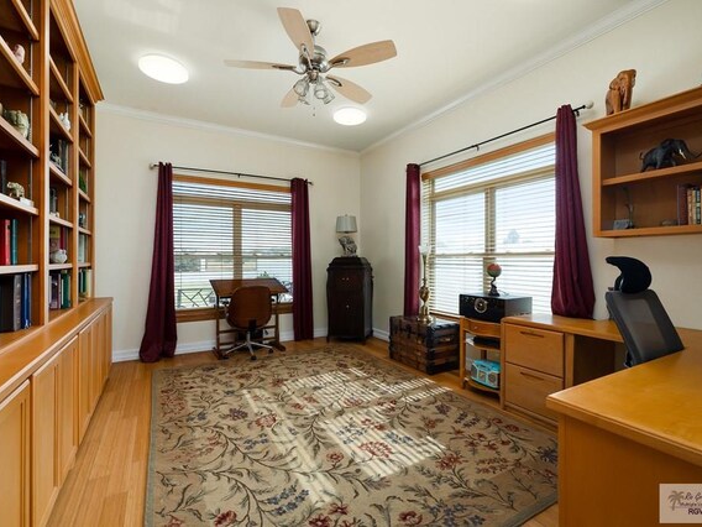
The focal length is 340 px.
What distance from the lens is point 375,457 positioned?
202cm

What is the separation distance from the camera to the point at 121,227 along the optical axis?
13.2 ft

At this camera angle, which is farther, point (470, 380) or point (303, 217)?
point (303, 217)

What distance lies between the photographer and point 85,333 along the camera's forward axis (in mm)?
2219

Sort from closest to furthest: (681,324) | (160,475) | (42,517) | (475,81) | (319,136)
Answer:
(42,517) < (160,475) < (681,324) < (475,81) < (319,136)

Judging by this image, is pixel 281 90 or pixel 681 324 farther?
pixel 281 90

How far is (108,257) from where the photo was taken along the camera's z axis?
3939 millimetres

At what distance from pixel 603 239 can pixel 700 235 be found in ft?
1.72

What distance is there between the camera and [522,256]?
319cm

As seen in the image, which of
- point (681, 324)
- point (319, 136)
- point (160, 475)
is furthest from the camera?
point (319, 136)

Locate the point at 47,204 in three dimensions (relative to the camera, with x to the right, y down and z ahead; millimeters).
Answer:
(-1718, -332, 1956)

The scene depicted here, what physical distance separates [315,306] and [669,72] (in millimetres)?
4418

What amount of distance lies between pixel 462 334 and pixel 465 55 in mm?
2451

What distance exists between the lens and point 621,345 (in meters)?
2.42

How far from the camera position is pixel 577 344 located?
2.23 m

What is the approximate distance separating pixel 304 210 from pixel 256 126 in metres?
1.26

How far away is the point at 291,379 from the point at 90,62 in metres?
3.31

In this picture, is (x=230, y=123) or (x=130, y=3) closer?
(x=130, y=3)

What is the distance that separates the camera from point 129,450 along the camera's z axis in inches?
82.8

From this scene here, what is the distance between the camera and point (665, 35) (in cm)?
222

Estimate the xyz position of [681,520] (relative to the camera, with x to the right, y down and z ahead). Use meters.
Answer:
(0.73, 0.56, 0.74)

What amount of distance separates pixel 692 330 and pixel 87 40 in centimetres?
478

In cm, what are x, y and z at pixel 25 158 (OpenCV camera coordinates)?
(-185, -59, 197)
